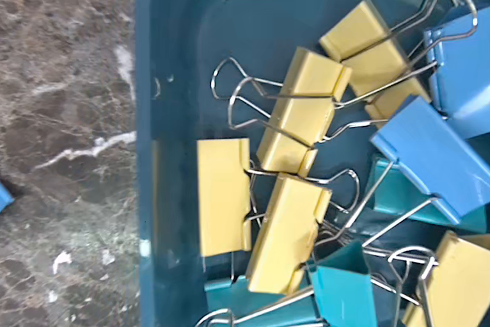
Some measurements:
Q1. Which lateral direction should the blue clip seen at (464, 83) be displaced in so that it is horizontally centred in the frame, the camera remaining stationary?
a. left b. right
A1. a

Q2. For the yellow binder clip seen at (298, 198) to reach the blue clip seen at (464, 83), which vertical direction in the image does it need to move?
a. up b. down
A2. a

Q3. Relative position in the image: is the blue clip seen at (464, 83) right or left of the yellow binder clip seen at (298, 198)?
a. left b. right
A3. b

